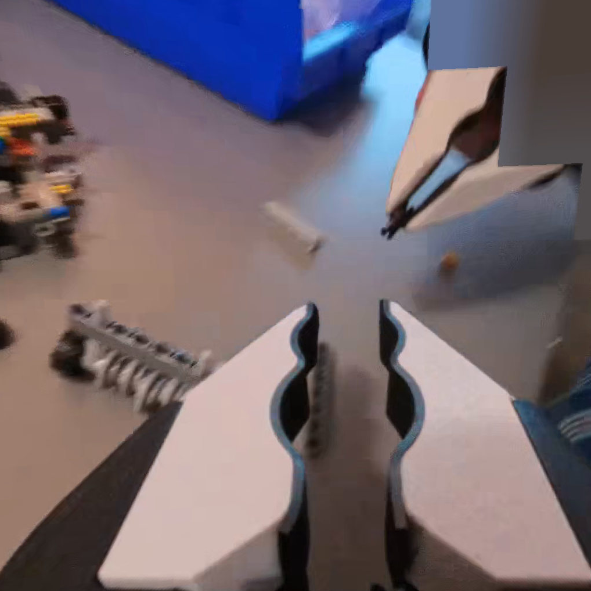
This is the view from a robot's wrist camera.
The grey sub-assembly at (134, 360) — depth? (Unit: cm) 17.8
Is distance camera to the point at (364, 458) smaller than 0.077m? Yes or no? No.
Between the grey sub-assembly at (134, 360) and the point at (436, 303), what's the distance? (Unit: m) 0.162
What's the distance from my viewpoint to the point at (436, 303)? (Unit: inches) 10.2
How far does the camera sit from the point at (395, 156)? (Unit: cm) 35.8
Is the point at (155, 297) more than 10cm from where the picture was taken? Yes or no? Yes.
